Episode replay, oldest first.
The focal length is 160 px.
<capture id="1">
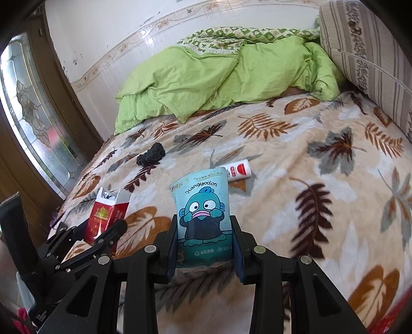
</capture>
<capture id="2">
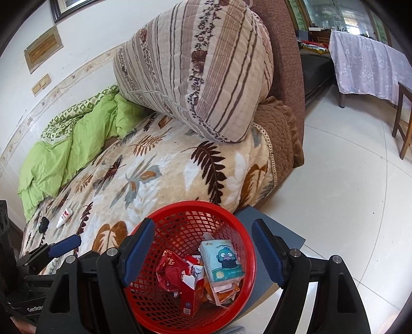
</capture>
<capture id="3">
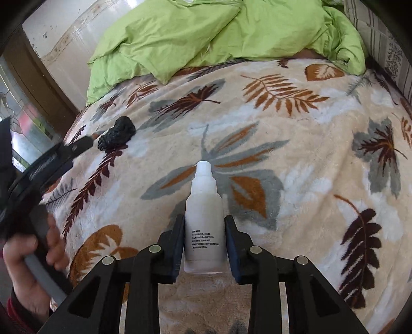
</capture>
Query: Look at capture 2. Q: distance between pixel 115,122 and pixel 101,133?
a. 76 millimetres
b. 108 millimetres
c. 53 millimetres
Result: b
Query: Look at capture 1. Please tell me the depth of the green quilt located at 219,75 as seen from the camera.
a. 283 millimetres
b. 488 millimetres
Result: b
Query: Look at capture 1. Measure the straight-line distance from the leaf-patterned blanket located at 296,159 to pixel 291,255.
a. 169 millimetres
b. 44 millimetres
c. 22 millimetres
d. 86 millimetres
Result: a
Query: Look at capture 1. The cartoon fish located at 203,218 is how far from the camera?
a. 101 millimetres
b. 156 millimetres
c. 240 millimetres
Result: a
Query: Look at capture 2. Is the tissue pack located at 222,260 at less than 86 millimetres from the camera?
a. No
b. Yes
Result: a
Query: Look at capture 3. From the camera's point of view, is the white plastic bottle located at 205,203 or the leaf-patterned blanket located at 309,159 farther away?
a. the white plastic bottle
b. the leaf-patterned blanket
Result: b
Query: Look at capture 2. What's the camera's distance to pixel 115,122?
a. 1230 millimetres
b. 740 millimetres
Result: b
